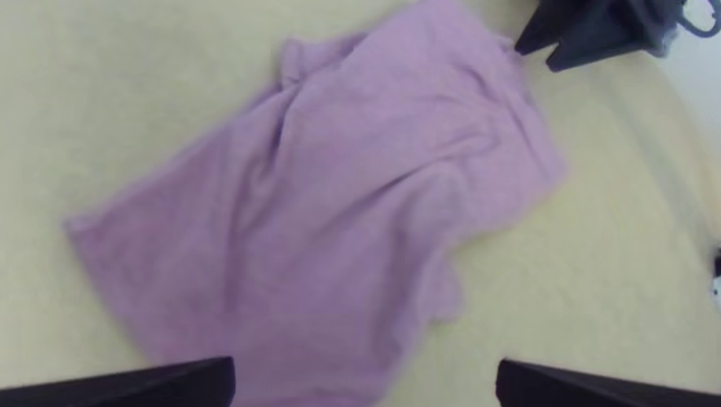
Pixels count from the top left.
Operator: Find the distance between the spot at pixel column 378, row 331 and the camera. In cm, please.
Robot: The camera is 23.4 cm from the spot at pixel column 378, row 331.
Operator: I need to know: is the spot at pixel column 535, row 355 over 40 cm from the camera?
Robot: no
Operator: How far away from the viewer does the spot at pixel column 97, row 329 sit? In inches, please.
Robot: Estimated at 7.1 in.
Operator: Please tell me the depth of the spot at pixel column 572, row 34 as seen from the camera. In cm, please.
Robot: It's 28.7 cm away.
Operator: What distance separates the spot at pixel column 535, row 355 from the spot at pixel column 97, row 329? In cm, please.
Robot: ~26.3 cm
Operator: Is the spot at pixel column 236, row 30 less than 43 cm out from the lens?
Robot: yes
